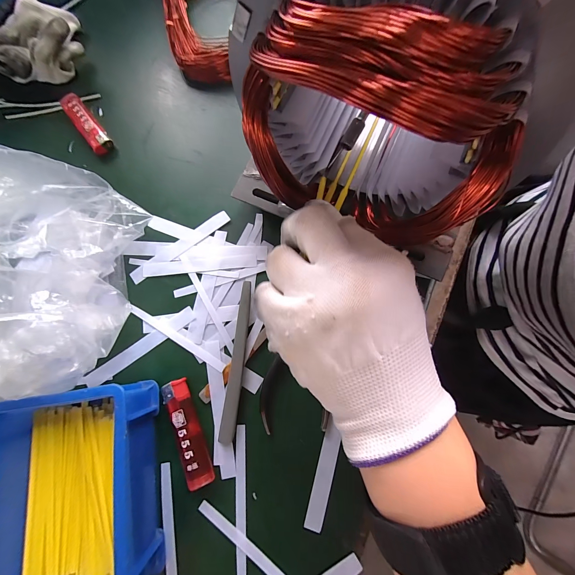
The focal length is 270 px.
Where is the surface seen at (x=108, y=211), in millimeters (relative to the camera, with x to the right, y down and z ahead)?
(-163, -69, 243)

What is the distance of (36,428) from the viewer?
202mm

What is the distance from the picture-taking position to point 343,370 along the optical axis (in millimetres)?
123

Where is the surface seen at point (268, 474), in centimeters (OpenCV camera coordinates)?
(-1.5, 15.1, 21.6)

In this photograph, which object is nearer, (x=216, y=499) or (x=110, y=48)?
(x=216, y=499)

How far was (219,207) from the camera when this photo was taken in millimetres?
269

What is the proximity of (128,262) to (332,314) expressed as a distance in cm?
22.8

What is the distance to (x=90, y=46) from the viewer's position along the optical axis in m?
0.327

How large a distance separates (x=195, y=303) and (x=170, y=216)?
0.314ft

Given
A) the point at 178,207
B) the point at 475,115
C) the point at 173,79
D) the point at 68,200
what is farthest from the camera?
the point at 173,79

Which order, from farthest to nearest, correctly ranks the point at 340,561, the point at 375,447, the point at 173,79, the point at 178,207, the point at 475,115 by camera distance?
the point at 173,79 > the point at 178,207 > the point at 340,561 > the point at 375,447 > the point at 475,115

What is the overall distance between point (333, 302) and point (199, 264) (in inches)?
6.92

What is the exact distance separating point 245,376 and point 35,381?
142 mm

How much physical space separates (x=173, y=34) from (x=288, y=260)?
35.6cm

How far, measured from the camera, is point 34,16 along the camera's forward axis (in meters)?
0.298

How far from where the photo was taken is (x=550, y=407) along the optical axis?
1.071 feet

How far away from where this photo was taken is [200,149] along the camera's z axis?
292 mm

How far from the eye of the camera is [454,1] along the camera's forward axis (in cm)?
8.0

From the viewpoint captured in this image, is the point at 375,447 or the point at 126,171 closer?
the point at 375,447

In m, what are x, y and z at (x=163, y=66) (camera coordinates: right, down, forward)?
(-0.146, -0.261, 0.315)

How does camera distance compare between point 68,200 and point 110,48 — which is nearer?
point 68,200

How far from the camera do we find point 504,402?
1.196ft

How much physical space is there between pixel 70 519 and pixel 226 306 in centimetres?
18.8
